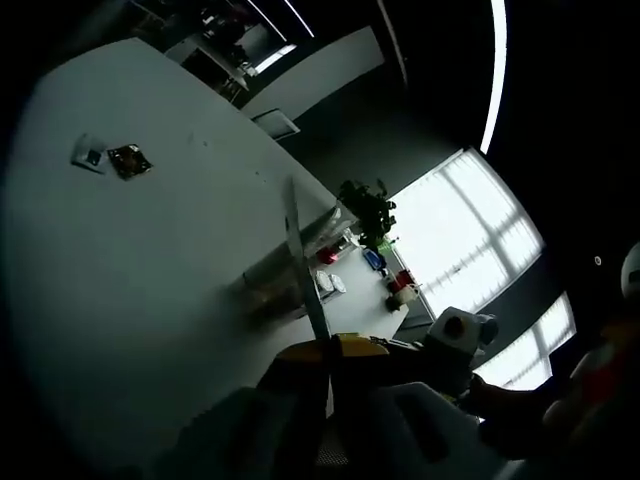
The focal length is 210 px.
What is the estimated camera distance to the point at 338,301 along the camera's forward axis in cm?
55.8

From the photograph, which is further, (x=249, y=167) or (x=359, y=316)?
(x=359, y=316)

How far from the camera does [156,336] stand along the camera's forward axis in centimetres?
13.5

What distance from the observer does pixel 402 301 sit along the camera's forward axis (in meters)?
1.029

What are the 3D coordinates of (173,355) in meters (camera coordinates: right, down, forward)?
(-0.142, 0.110, 0.138)

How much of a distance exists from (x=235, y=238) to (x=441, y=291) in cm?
242.4

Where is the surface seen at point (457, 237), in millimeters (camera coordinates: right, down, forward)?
(1597, -17, 2169)

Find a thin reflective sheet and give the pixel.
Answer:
(284, 262)

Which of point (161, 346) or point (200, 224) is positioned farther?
point (200, 224)

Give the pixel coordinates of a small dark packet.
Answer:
(128, 160)

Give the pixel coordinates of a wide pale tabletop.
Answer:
(120, 290)

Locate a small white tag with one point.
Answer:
(88, 153)

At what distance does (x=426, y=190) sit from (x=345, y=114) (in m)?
1.804

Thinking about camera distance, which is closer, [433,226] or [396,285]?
[396,285]

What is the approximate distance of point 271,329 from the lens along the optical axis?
0.283 m

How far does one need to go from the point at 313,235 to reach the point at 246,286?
0.119 meters

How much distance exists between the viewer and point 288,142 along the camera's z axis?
3347mm

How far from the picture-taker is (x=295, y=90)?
2.313 metres

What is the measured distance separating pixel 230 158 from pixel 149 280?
1.406ft

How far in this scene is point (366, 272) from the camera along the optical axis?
1110 millimetres

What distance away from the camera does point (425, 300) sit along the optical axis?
2.186 metres
